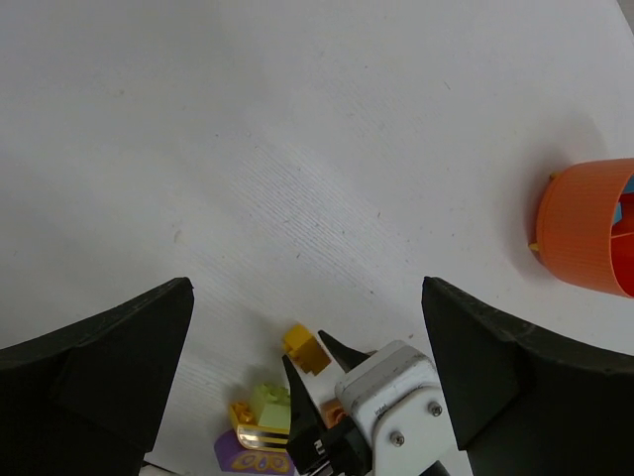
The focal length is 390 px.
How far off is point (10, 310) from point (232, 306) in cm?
14.2

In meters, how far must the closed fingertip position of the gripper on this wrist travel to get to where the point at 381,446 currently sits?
0.07

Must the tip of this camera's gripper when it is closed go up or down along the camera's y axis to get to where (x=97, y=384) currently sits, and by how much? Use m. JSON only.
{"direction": "down", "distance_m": 0.017}

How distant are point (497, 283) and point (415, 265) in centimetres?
12.1

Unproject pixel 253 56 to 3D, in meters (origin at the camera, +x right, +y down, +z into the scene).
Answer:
(-0.050, -0.141, 0.291)

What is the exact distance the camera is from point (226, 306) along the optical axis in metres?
0.30

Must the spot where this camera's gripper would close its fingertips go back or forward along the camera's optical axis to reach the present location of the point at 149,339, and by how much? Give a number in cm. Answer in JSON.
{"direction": "back", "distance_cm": 3.4}

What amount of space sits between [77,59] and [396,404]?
276 mm

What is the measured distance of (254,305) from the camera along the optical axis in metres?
0.31

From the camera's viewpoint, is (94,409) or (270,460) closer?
(94,409)

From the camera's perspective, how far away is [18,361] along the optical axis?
7.3cm

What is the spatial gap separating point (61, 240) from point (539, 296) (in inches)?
19.33

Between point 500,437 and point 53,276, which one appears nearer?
point 500,437

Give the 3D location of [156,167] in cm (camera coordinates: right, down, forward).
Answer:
(-11.5, -5.4, 27.1)

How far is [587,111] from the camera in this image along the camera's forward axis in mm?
468

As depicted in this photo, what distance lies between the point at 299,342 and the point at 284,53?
230mm

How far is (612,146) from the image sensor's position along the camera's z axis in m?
0.50

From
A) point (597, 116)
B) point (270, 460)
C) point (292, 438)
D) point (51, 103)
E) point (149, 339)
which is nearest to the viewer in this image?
point (149, 339)

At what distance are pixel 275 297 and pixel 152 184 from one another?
128mm

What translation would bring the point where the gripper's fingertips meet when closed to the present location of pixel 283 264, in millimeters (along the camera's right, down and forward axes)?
(-24, 1, 171)

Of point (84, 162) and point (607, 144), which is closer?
point (84, 162)

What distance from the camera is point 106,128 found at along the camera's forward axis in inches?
10.06

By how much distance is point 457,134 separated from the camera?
384 millimetres

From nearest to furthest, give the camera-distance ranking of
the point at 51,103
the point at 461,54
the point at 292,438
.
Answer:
the point at 292,438 < the point at 51,103 < the point at 461,54

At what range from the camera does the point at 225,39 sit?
28.1 centimetres

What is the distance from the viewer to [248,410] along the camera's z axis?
31.3 cm

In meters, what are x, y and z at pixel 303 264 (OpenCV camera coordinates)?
(-0.014, 0.017, 0.328)
